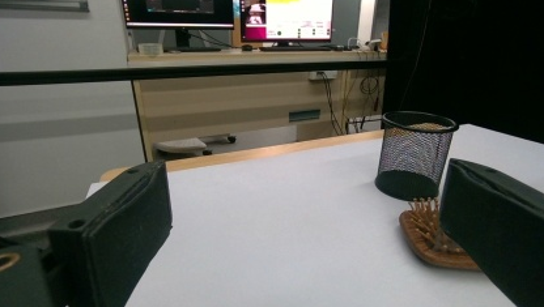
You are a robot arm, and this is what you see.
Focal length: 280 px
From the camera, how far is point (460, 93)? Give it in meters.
1.461 meters.
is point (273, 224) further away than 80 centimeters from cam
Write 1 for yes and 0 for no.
0
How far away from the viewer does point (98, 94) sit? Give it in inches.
48.7 inches.
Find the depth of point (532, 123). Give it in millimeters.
1192 millimeters.
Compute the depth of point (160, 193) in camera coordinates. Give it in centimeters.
8.4 centimeters.
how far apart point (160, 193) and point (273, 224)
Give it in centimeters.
25.0 centimeters.
